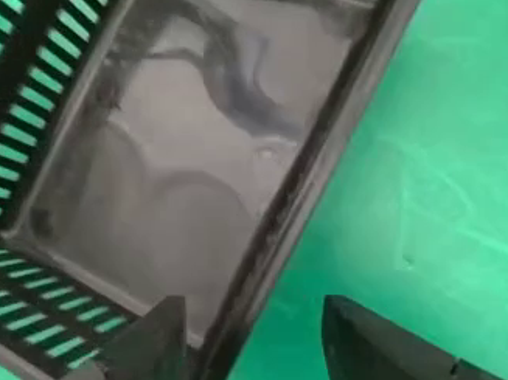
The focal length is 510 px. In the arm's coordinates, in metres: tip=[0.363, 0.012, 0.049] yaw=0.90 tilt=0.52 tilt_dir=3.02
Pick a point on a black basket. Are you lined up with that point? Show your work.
Black basket: pixel (143, 81)
Going straight down, the gripper lands at: (283, 301)
Gap right in the picture: about -0.046 m
Gap up in the picture: about 0.072 m
Picture right, in the arm's axes = (cos(yaw), sin(yaw)) = (cos(0.90), sin(0.90)) = (0.622, 0.783)
Picture up, in the arm's axes = (-sin(yaw), cos(yaw)) = (-0.783, 0.622)
Move = gap right * picture right + gap up * picture up = -0.046 * (0.622, 0.783) + 0.072 * (-0.783, 0.622) = (-0.085, 0.009) m
New position = tip + move = (0.363, 0.012) + (-0.085, 0.009) = (0.278, 0.021) m
Length of the move = sqrt((-0.085)^2 + 0.009^2) = 0.085 m
Lined up (within 0.02 m)? 0.085 >= 0.02, so no
